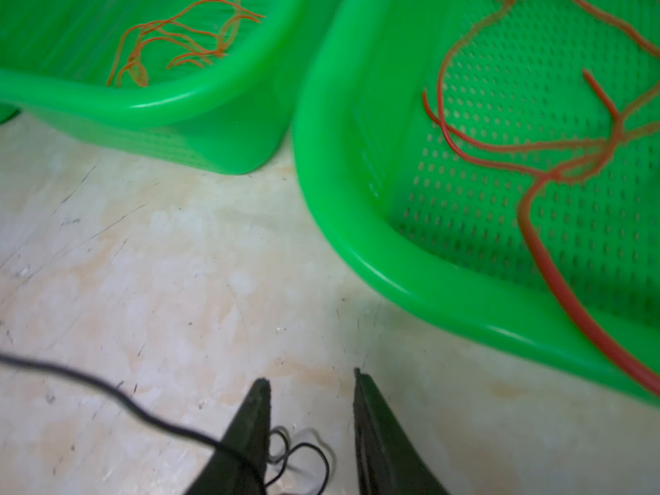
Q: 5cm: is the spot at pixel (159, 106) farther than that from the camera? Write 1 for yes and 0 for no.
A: 1
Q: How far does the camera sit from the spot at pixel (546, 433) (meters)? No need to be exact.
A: 0.14
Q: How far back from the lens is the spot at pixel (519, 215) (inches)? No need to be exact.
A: 7
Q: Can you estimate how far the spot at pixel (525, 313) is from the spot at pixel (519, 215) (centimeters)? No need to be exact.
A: 13
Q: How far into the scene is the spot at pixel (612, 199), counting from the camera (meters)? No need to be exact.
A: 0.18
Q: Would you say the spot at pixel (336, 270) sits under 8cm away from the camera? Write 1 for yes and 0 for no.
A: 0
